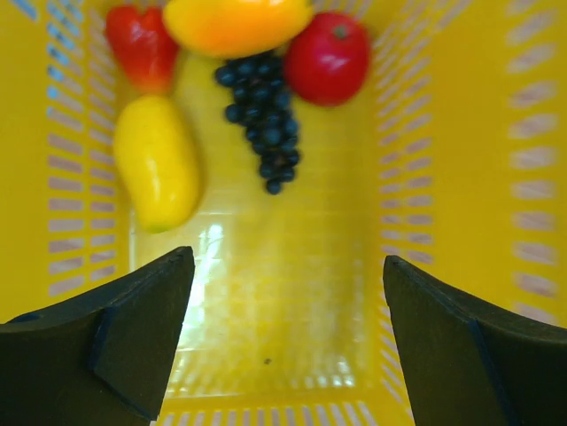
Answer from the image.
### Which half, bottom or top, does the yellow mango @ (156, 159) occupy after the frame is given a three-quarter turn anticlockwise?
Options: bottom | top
top

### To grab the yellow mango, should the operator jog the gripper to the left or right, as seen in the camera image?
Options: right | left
left

